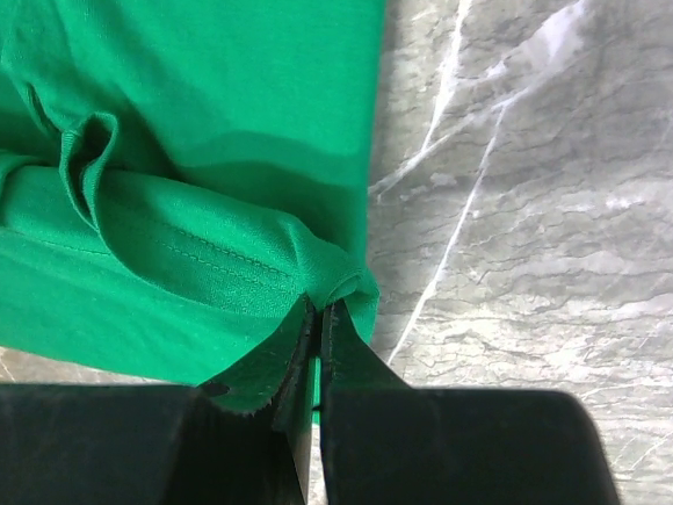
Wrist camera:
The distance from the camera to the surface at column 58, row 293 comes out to 21.8 cm.
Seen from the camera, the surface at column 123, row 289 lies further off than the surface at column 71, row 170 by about 5.1 cm.
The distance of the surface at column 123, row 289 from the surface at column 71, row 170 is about 6.7 cm.
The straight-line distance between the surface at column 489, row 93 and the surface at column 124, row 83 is 11.6 cm.
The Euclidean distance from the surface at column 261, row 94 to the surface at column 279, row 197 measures 3.6 cm.
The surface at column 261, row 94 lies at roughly 14.2 cm from the camera.
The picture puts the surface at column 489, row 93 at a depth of 13.8 cm.
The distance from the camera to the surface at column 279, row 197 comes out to 16.1 cm.
